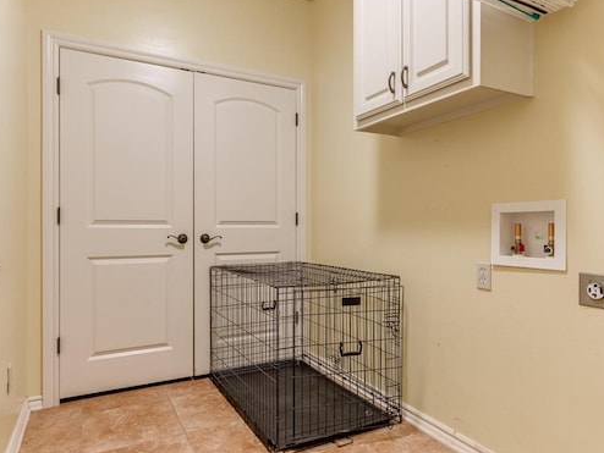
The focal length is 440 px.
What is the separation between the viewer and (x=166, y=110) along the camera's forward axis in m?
2.85

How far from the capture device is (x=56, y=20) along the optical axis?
256 cm

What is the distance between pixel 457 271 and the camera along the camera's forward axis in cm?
205

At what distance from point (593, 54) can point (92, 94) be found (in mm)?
2552

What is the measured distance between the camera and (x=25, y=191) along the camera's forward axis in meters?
2.41

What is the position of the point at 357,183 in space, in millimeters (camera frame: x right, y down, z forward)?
(356, -274, 2807)

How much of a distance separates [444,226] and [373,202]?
603 mm

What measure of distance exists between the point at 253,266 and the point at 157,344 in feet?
2.59

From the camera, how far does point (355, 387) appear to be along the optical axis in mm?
2654

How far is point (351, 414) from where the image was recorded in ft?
7.72

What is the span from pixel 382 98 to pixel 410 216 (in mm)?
664

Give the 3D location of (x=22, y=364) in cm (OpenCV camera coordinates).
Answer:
(-147, 73, 234)

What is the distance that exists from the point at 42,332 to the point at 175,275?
31.5 inches

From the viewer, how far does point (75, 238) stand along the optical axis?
2.61 metres

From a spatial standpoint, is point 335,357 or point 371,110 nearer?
point 371,110

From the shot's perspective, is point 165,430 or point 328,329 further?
point 328,329

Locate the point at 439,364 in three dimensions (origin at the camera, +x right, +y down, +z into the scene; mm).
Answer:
(675, 676, 2165)

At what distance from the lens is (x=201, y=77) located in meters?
2.95

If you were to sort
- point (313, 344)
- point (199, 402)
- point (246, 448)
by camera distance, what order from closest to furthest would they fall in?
point (246, 448) → point (199, 402) → point (313, 344)

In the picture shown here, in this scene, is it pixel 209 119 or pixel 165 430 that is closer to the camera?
pixel 165 430

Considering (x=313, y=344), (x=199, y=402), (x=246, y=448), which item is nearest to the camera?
(x=246, y=448)

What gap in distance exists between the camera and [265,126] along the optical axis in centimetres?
317

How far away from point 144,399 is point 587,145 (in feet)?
8.41
